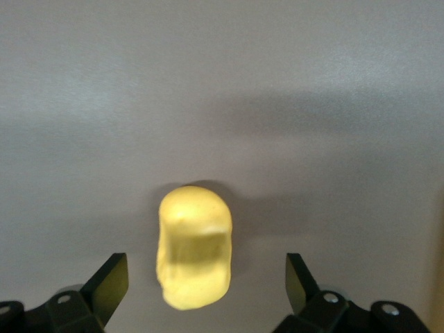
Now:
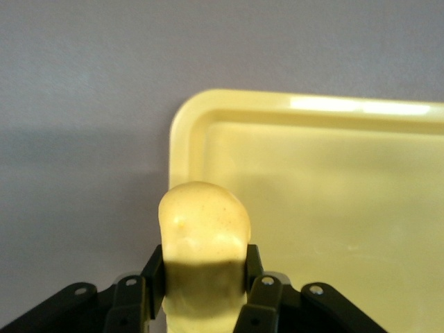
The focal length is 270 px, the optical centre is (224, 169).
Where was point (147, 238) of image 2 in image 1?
[423, 308]
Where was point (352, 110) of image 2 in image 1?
out of view
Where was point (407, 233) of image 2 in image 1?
out of view
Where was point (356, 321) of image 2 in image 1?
on the gripper
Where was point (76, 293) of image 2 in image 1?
on the gripper
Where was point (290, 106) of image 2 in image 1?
out of view
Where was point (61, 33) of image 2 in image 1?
[358, 116]
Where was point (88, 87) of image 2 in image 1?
[380, 168]
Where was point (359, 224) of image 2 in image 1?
out of view
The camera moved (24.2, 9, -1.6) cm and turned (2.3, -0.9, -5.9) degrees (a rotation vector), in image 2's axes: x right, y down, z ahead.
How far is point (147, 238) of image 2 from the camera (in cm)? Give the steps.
Match in image 1: (423, 308)
Lens distortion: small
With the camera's turn undone = (423, 308) rotated by (-2.3, 0.9, 5.9) degrees = (418, 345)
Disparity in x = 418 - 147 = 271 px
Pixels from centre = 418 - 224 = 194 px
Depth = (focal length * move right - pixels from centre * move ahead) / disparity = (270 * 24.2 - 194 * (-1.6)) / 271 = (6534 - (-310.4)) / 271 = 6844.4 / 271 = 25.3 cm
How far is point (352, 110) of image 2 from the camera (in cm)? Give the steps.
Match in image 1: out of view, so can't triangulate
Depth by eye ~ 21.7 cm
